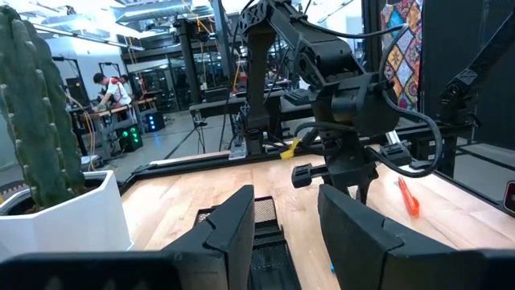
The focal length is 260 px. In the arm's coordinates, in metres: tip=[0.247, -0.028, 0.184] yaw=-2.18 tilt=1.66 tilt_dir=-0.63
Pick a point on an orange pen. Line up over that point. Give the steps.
Orange pen: at (412, 204)
Going straight down, the gripper lands: below the image
Offset right in the image ≈ 0.216 m
Offset up in the image ≈ 0.288 m
Image right, in the arm's axes = (cos(yaw), sin(yaw)) = (cos(-2.18), sin(-2.18)) = (-0.572, -0.820)
Image up, in the arm's axes = (-sin(yaw), cos(yaw)) = (0.820, -0.572)
Move = offset right · image right + offset up · image up = 0.216 · (-0.572, -0.820) + 0.288 · (0.820, -0.572) = (0.113, -0.342) m
Target = tip + move = (0.247, -0.028) + (0.113, -0.342) = (0.360, -0.370) m
Length of the move = √(0.113² + (-0.342)²) = 0.360 m
Lined up before moving (within 0.02 m)? 0.360 ≥ 0.02, so no
